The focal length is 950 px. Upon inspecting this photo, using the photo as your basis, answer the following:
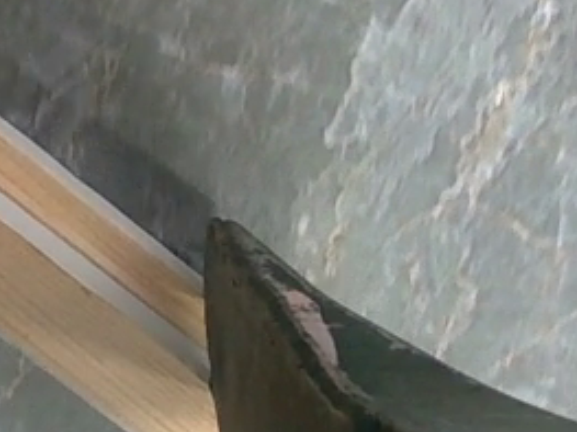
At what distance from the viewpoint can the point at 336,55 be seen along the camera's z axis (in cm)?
14.6

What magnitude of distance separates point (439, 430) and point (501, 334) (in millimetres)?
96

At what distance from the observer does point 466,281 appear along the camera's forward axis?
0.166 meters

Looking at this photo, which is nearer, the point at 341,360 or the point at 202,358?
the point at 341,360

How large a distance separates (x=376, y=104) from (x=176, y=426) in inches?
2.33

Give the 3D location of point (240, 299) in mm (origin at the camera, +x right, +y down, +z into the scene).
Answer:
(-6, 10, 121)

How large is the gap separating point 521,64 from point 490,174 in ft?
0.058

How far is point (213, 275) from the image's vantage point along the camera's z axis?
139 millimetres

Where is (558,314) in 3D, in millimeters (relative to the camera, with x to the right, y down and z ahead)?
(42, 16, 171)

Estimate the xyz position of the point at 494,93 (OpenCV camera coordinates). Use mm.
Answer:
(30, -19, 153)

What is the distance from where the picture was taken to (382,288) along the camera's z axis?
0.538ft

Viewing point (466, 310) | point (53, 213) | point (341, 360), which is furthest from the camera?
point (466, 310)

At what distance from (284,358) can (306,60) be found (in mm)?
59

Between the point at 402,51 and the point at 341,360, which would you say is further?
the point at 402,51

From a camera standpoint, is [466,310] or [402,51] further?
[466,310]

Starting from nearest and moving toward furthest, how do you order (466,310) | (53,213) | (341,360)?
(341,360) → (53,213) → (466,310)

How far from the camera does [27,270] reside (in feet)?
0.443

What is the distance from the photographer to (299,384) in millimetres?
94

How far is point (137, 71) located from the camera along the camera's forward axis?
0.462ft

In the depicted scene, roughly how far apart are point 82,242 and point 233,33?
39mm

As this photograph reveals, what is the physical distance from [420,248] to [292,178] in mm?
24

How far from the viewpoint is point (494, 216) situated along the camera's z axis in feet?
0.530

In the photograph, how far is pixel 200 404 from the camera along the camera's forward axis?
0.501 ft
